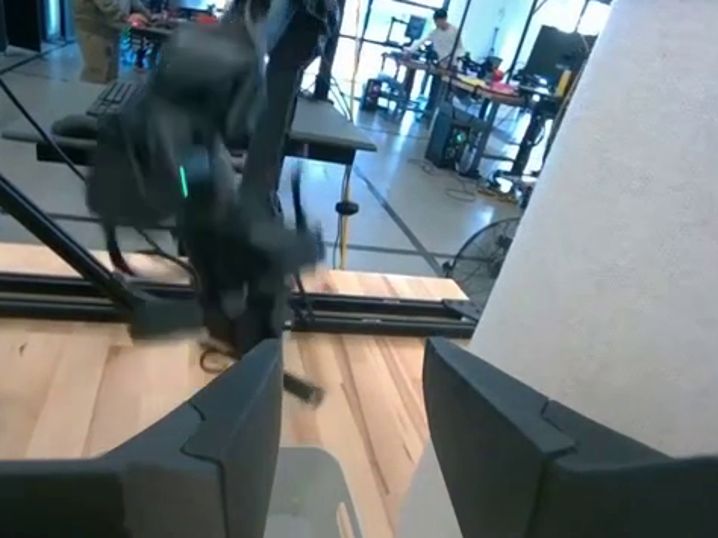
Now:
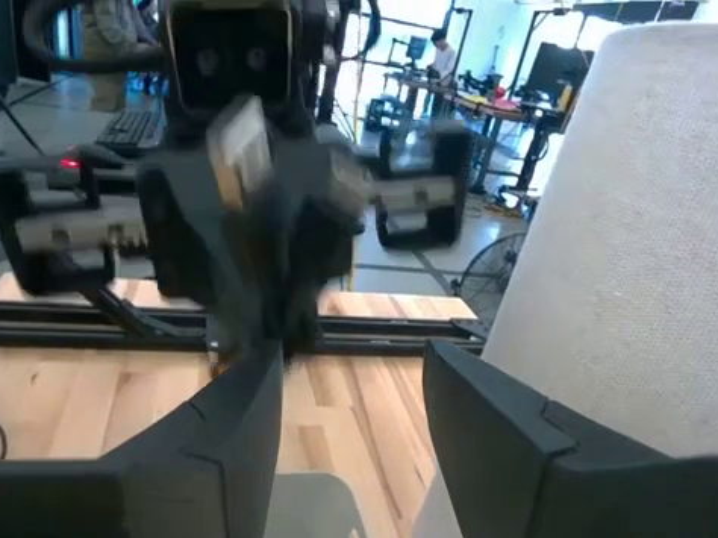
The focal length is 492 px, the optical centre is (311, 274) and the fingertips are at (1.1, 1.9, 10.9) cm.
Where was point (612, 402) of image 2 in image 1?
[609, 375]
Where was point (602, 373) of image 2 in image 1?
[599, 345]
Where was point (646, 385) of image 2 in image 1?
[642, 356]
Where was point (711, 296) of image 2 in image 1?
[717, 263]
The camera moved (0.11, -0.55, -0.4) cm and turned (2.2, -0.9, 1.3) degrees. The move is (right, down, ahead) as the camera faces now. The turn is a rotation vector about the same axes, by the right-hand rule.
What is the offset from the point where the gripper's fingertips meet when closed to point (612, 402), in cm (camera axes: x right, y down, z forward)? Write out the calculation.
Match in image 1: (609, 375)
Lens distortion: small
Without the rotation = (609, 375) rotated by (-2.2, 0.9, -1.3) degrees = (625, 389)
Shift in x = 625 - 612 = 13 px
Pixels from centre = 625 - 311 = 314 px
Depth = (focal length * move right - pixels from centre * move ahead) / shift = (492 * 0.11 - 314 * (-0.4)) / 13 = (54.12 - (-125.6)) / 13 = 179.72 / 13 = 13.8 cm
Right of the camera ~ 8.6 cm
Down from the camera ~ 3.6 cm
From the fingertips = (right, down, depth) - fingertips = (8.6, 3.6, 13.8) - (1.1, 1.9, 10.9) = (7.5, 1.7, 2.9) cm
If I closed now, would that point be between the fingertips? no
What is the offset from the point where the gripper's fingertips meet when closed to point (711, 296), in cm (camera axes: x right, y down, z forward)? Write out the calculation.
Match in image 1: (717, 263)
Lens distortion: small
Without the rotation = (717, 263) rotated by (-2.2, 0.9, -1.3) degrees = (730, 272)
Shift in y = 272 - 296 = -24 px
Pixels from centre = 272 - 274 = -2 px
Depth = (focal length * move down - pixels from centre * move ahead) / shift = (492 * (-0.55) - (-2) * (-0.4)) / (-24) = (-270.6 - 0.8) / (-24) = -271.4 / (-24) = 11.3 cm
Right of the camera = (x - centre x) * depth / focal length = (711 - 311) * 11.3 / 492 = 9.2 cm
Down from the camera = (y - centre y) * depth / focal length = (296 - 274) * 11.3 / 492 = 0.5 cm
From the fingertips = (right, down, depth) - fingertips = (9.2, 0.5, 11.3) - (1.1, 1.9, 10.9) = (8.1, -1.4, 0.4) cm
If I closed now, would that point be between the fingertips? no
